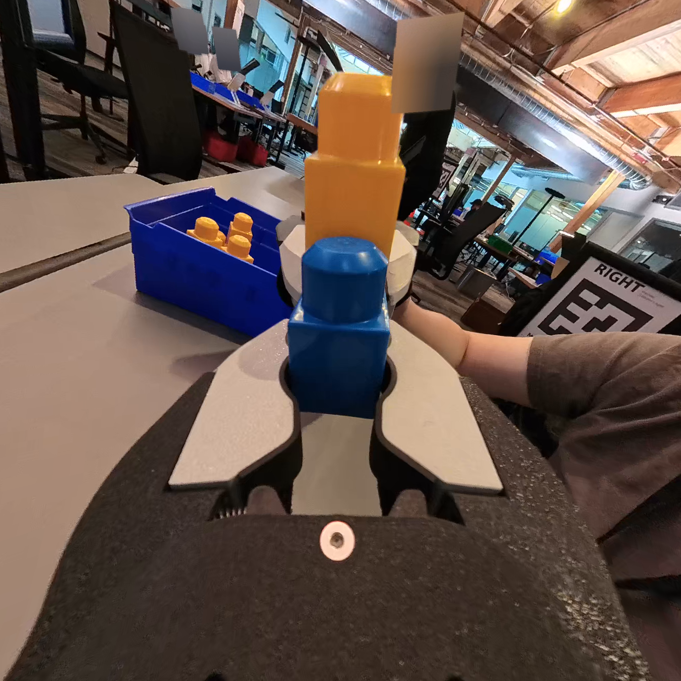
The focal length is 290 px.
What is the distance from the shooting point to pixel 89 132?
7.265ft

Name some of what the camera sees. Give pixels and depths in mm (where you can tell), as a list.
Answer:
- blue bin [206, 272]: 329 mm
- forearm [438, 342]
- yellow block [353, 177]: 92 mm
- blue block [338, 363]: 93 mm
- grey sleeve [604, 405]: 351 mm
- grey tabletop [92, 353]: 266 mm

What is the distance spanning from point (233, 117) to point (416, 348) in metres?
4.674

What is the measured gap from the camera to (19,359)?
0.768 ft

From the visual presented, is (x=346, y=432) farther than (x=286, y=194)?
No

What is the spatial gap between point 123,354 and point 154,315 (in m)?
0.072

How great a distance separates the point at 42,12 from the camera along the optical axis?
533 mm

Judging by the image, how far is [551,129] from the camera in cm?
487.8

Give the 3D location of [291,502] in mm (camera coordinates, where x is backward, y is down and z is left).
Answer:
(-242, 137, 42)

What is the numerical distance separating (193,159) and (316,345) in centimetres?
159.7

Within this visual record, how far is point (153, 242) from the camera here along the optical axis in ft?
1.019

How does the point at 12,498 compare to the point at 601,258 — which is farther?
the point at 601,258

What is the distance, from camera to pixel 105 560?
0.050m

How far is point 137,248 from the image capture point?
317mm

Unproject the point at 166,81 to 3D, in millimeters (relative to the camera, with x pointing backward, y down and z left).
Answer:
(-1052, -955, 639)

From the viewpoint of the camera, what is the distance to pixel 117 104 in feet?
11.941

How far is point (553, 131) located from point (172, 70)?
6.269 metres

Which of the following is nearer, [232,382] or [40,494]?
[232,382]
